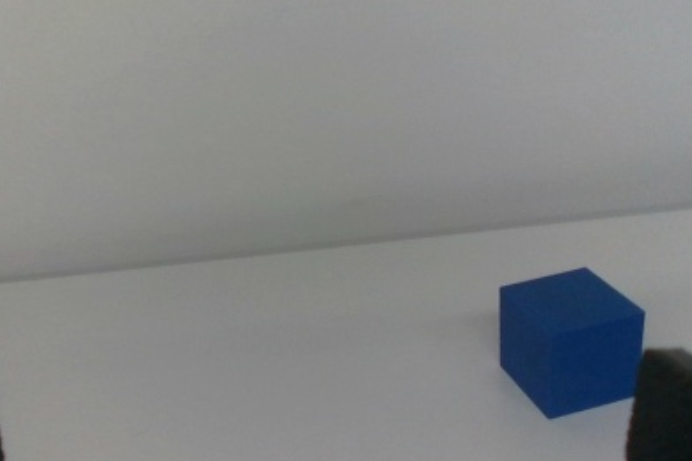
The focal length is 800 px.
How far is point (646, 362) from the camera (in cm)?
11.3
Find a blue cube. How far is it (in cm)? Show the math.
Location: (570, 341)
Edges: (501, 358), (643, 325)
Apparent span = sqrt((643 - 501)^2 + (358 - 325)^2) = 146 px
True span: about 7.5 cm
Depth = focal length * true span / apparent span = 800 * 7.5 / 146 = 41.1 cm
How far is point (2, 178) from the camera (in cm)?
61.2
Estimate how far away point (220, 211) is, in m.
0.635
